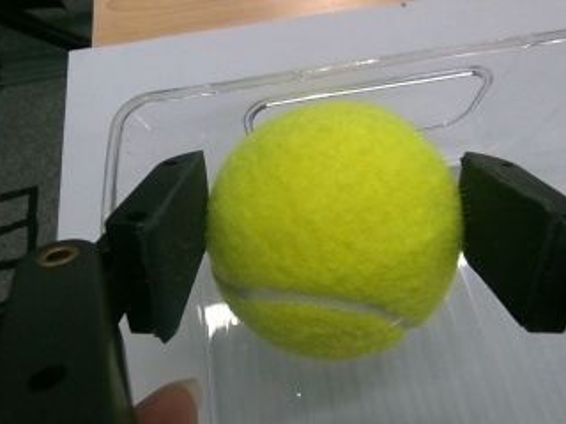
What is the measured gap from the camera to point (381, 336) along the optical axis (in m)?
0.077

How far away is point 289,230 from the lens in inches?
2.73

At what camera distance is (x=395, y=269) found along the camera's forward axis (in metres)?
0.069

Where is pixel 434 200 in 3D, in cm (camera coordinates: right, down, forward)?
(3.0, -0.2, 7.3)

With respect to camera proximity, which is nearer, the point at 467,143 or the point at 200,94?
the point at 200,94

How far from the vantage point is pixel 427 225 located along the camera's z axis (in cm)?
7.1

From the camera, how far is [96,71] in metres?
0.227

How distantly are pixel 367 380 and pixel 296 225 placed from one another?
0.100m

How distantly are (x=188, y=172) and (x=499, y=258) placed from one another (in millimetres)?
75

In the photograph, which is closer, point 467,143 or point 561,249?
point 561,249

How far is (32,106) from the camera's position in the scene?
110.7 cm

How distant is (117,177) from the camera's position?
0.112 m

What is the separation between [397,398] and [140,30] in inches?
10.82

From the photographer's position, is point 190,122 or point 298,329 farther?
point 190,122

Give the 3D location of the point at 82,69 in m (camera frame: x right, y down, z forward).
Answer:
(-0.116, -0.082, 0.229)

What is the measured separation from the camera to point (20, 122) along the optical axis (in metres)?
1.082

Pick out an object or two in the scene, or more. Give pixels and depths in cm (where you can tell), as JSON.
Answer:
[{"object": "fuzzy yellow tennis ball", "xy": [335, 228], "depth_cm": 6.8}, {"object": "clear plastic tray", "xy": [552, 71]}]

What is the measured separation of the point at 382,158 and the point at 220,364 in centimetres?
11.2
